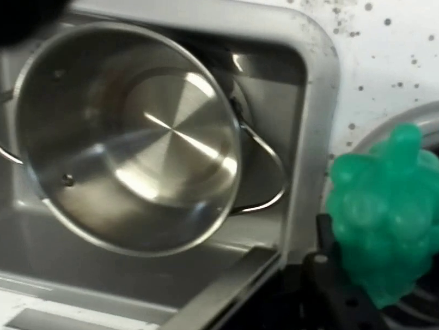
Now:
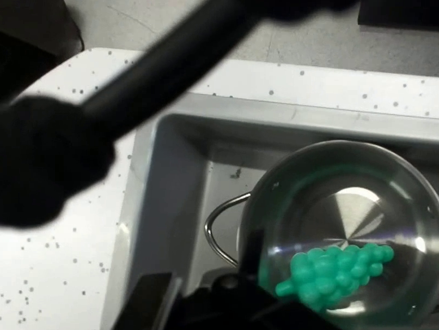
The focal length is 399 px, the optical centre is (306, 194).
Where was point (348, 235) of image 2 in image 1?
[173, 125]
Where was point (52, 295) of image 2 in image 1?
out of view
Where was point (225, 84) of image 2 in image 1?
out of view
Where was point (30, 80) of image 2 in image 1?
out of view
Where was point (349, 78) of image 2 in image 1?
out of view
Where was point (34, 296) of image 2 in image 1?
out of view
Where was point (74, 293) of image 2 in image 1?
out of view
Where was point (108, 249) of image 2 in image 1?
out of view
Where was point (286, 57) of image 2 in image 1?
out of view
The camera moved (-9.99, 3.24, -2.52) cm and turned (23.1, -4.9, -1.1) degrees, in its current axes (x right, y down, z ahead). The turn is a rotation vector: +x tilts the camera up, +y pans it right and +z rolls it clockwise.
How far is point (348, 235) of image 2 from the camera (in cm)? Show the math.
Match in image 1: (173, 125)
Lens distortion: small
Without the rotation = (173, 125) rotated by (-23.1, 4.9, 1.1) degrees = (209, 286)
Shift in x = 209 − 348 = -139 px
Pixels from centre = 209 − 306 = -97 px
Depth = (focal length × move right − pixels from centre × move ahead) / shift = (399 × (-9.99) − (-97) × (-2.52)) / (-139) = (-3986.01 − 244.44) / (-139) = -4230.45 / (-139) = 30.4 cm
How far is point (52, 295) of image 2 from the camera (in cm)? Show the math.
Match in image 1: out of view, so can't triangulate
Depth ≈ 27.6 cm
